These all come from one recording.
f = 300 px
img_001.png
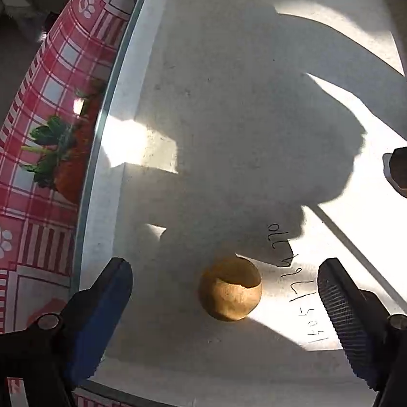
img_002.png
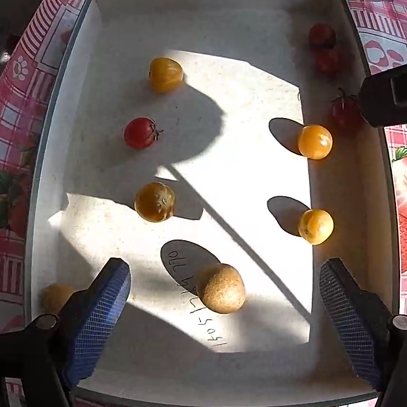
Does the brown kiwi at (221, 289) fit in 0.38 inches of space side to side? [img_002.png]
Nope
